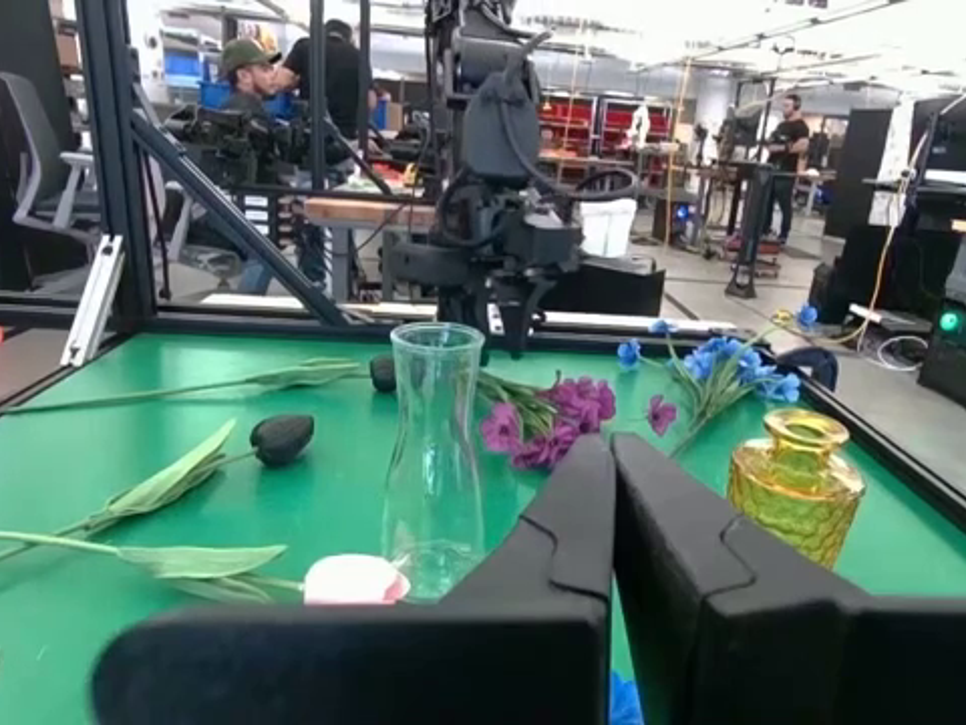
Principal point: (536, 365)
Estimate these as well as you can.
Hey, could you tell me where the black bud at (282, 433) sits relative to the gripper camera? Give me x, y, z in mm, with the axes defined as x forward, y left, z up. (460, 177, -55)
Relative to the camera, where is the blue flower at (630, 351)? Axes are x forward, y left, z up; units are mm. (710, -107, 6)
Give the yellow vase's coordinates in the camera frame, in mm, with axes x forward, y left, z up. (351, -143, -72)
